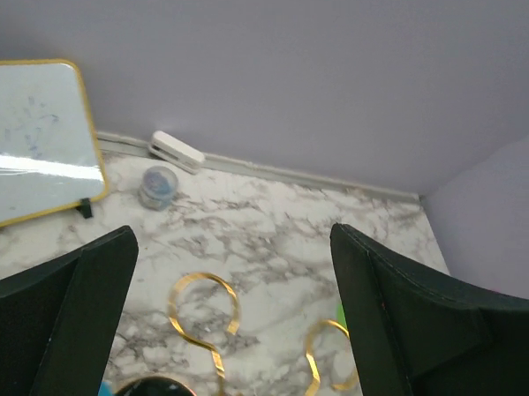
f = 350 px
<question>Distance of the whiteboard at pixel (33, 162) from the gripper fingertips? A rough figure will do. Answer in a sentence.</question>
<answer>It's 44 centimetres.</answer>
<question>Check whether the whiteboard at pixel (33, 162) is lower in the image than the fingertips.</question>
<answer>No.</answer>
